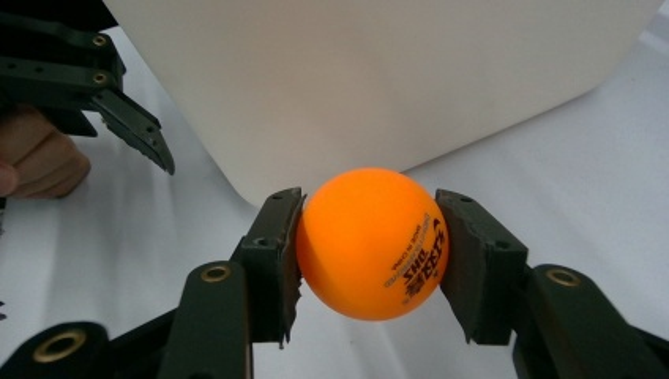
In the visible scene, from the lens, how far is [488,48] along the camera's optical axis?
14.1 cm

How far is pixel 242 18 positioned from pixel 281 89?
0.031m

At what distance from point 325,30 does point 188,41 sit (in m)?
0.042

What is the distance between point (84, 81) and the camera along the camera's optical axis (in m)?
0.150

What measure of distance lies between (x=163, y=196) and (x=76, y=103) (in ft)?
0.242

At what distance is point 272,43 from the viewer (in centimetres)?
10.7

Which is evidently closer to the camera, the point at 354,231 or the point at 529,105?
the point at 354,231

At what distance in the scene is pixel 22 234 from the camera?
211mm

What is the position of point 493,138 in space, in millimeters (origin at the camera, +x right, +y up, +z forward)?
(97, 31, 210)

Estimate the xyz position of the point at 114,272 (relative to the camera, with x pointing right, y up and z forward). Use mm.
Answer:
(-123, -46, 190)

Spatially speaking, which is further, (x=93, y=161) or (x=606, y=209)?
(x=93, y=161)

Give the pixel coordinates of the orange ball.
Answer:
(371, 240)

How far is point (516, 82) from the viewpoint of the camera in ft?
0.552

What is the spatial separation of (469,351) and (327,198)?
0.383 ft

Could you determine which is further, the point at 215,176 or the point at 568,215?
the point at 215,176

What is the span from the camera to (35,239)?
0.683ft

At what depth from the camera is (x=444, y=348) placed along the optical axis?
14.9cm

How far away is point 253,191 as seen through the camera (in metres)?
0.172
